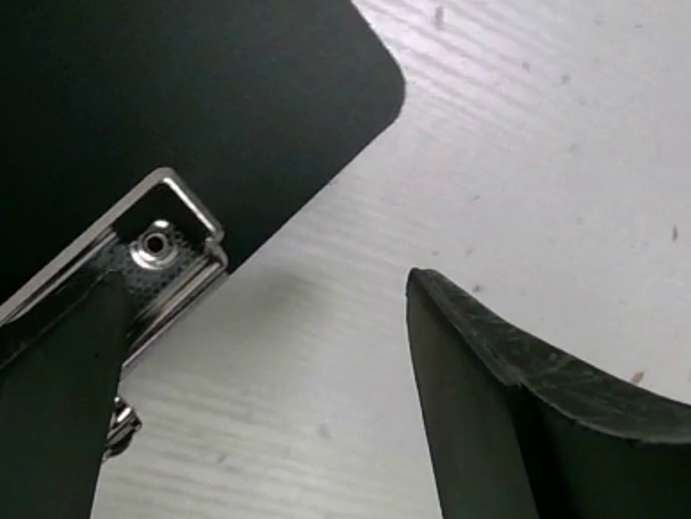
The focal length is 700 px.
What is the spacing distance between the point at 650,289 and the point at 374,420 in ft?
0.323

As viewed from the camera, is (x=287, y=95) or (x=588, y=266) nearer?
(x=287, y=95)

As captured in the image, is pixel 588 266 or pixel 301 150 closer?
pixel 301 150

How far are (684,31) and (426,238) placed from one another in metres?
0.102

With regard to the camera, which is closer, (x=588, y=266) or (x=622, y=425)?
(x=622, y=425)

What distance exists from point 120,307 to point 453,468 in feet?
0.239

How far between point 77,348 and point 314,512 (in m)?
0.097

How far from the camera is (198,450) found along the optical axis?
17.0 centimetres

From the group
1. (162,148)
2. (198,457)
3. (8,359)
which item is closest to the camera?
(8,359)

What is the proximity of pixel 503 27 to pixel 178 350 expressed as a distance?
11.5 cm

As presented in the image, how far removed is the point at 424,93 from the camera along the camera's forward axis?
0.174 meters

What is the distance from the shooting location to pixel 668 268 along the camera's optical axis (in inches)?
8.85

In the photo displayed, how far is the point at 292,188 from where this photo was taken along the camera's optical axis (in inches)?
6.46

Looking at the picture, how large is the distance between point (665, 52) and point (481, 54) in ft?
0.210

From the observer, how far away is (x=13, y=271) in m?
0.141

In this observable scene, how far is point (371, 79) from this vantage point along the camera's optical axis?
0.548 feet

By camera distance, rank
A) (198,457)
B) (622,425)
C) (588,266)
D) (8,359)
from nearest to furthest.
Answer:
(622,425) < (8,359) < (198,457) < (588,266)

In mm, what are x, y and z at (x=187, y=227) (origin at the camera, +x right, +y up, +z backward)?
(-35, 7, -150)

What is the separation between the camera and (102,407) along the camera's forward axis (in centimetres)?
13.0

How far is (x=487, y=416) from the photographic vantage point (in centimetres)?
9.3

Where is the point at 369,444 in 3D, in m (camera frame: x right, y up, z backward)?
(0.006, -0.049, -0.191)

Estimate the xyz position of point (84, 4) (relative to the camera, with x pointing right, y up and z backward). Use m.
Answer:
(-0.054, 0.052, -0.136)

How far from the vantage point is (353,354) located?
0.182 m
